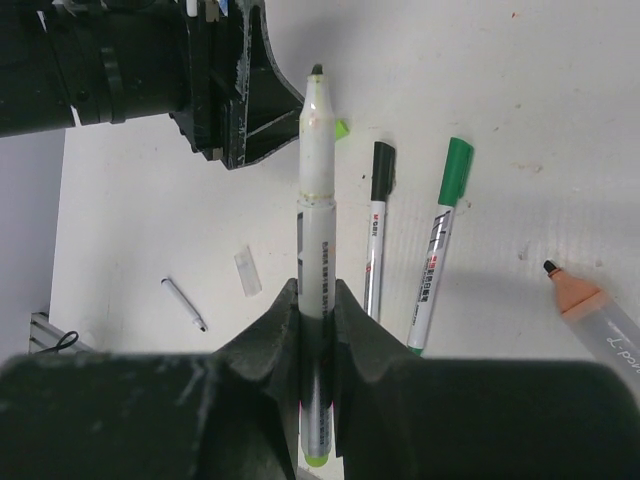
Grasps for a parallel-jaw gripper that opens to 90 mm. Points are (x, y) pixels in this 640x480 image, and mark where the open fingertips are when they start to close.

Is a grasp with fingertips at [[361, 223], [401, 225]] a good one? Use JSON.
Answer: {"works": true}

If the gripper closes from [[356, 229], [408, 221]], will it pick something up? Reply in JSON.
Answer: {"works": true}

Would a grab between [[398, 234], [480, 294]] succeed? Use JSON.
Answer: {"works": true}

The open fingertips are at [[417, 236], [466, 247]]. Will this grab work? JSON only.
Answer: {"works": true}

